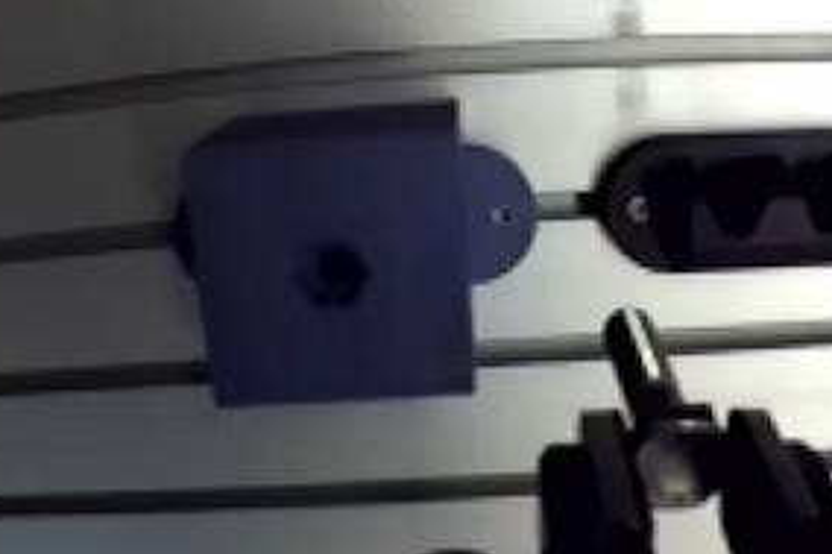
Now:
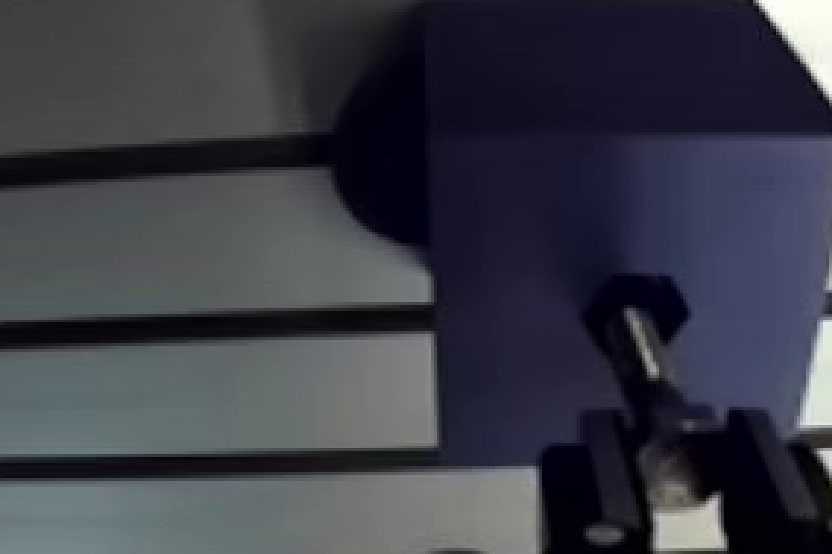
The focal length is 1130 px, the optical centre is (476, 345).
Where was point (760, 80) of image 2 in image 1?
[419, 121]
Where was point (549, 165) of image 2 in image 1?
[260, 165]
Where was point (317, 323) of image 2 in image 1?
[183, 377]
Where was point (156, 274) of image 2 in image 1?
[67, 333]
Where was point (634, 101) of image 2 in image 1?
[325, 133]
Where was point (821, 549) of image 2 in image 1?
on the gripper
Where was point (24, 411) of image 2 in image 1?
out of view
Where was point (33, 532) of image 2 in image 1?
out of view
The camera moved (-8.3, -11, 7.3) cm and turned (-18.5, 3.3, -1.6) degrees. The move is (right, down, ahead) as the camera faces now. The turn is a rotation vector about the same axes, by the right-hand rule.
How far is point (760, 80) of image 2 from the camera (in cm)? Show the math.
In image 1: (419, 121)
Lens distortion: too large to triangulate
Depth by eye ~ 20.3 cm
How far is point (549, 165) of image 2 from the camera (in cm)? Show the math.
In image 1: (260, 165)
Lens distortion: small
Without the rotation = (260, 165) rotated by (18.5, -3.3, 1.6) degrees = (173, -258)
Disparity in y = -258 - 165 = -423 px
Pixels from centre = -258 - 345 = -603 px
Depth = (focal length * move down - pixels from centre * move ahead) / disparity = (1130 * (-11) - (-603) * 7.3) / (-423) = (-12430 - (-4401.9)) / (-423) = -8028.1 / (-423) = 19.0 cm
